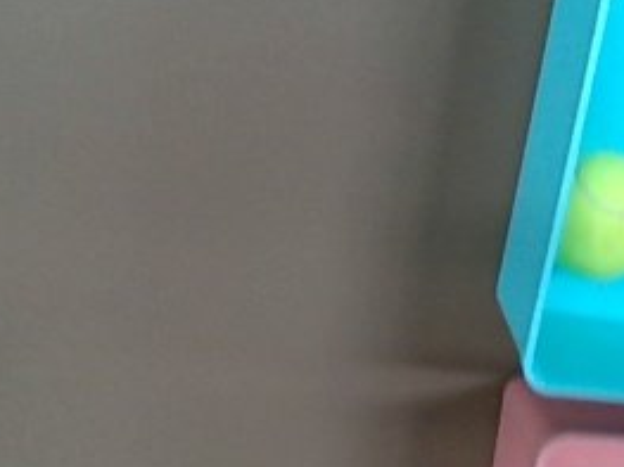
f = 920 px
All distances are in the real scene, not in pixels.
**Question:** What is the distance between the spot at 302,15 and the spot at 338,129, measured point to point? Reply in plain English.
**Answer:** It comes to 6.3 centimeters.

**Question:** Next, the distance between the spot at 430,337 and the spot at 463,465. Reply in plain English.
**Answer:** Close to 8.6 centimeters.

**Question:** From the spot at 433,72, how far is the spot at 312,129? Reply in plain English.
**Answer:** Close to 7.2 centimeters.

**Question:** distance camera the spot at 302,15
Reply in plain English.
**Answer:** About 48.5 centimeters.

